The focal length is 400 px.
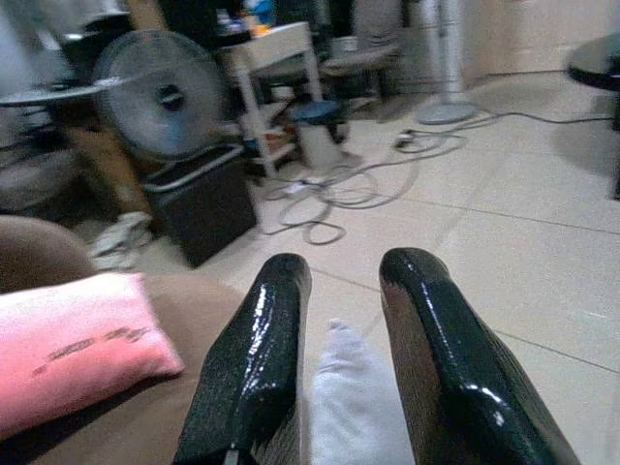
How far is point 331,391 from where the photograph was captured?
22.49 inches

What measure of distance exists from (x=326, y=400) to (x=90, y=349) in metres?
0.34

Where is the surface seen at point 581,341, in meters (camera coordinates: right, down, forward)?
(0.638, 0.260, 0.927)

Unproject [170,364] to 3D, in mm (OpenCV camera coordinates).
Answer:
(-208, 198, 589)

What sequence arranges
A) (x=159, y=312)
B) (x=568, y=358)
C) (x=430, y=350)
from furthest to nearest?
1. (x=568, y=358)
2. (x=159, y=312)
3. (x=430, y=350)

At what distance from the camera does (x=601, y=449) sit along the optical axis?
29.31 inches

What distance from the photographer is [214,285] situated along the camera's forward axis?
83.2cm

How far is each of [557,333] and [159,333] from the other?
0.90 meters

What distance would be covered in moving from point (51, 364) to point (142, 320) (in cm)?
13.2

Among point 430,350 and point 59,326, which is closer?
point 430,350

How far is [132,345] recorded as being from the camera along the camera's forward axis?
22.51 inches

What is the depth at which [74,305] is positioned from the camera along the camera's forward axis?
0.60 m

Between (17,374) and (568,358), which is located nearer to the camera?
(17,374)

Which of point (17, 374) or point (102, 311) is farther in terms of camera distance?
point (102, 311)

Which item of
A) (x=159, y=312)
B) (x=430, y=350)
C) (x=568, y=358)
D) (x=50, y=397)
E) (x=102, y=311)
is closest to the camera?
(x=430, y=350)

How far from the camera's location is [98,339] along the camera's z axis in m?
0.56

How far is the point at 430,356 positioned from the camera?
6.4 centimetres

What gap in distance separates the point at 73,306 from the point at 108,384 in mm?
142

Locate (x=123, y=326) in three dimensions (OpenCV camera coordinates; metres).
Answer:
(-0.277, 0.143, 0.590)

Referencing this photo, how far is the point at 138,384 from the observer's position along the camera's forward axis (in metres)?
0.57

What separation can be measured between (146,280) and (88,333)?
33.2cm

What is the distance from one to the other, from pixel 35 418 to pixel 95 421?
73mm

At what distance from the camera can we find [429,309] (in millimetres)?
70
